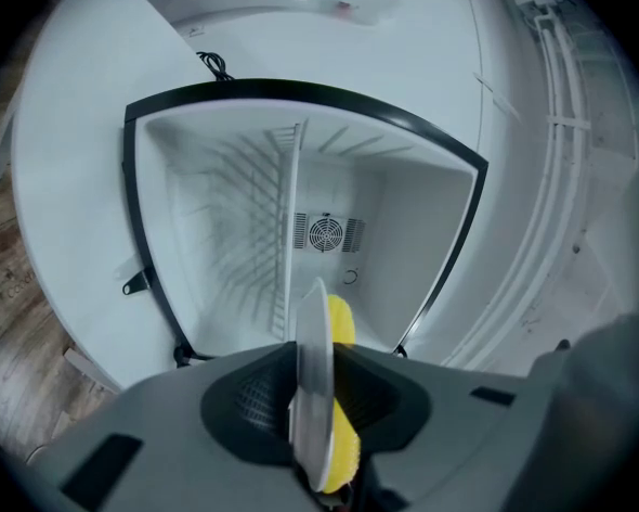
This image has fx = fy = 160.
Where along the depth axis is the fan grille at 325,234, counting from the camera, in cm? About 38.3 centimetres.
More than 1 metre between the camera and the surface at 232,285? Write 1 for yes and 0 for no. 0
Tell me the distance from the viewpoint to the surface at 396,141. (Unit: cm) Its depth is about 15.3 centimetres.
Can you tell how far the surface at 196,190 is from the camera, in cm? Its depth is about 22.7 centimetres.
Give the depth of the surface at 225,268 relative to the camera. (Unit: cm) Somewhere near 38.1 centimetres.
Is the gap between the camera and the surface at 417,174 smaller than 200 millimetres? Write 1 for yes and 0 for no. 0
